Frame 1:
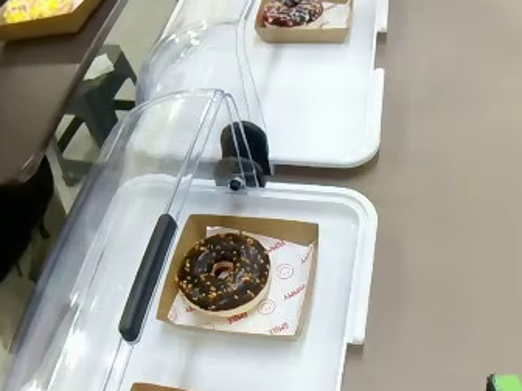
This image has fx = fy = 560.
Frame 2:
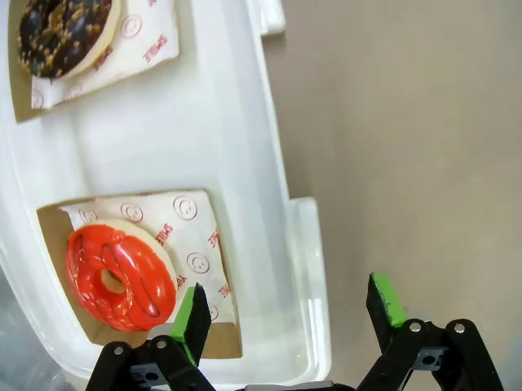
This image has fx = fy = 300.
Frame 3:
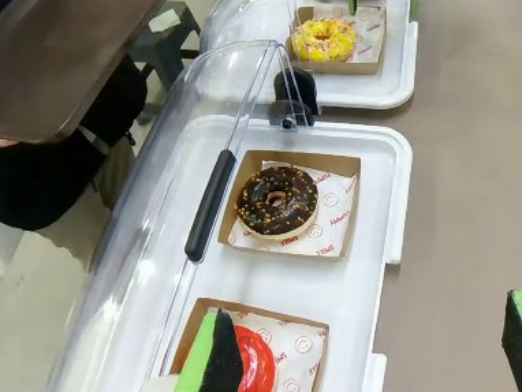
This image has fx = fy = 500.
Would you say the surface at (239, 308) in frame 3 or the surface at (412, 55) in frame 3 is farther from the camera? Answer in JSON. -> {"result": "surface at (412, 55) in frame 3"}
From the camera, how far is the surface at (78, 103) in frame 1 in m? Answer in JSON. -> {"result_m": 1.656}
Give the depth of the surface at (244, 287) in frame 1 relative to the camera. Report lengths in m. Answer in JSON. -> {"result_m": 0.539}
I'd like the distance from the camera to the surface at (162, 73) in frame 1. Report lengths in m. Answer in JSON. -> {"result_m": 0.586}
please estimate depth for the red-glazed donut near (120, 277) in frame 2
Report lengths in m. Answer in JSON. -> {"result_m": 0.178}
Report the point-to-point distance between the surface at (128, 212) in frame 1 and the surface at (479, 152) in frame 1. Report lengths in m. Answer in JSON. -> {"result_m": 0.421}
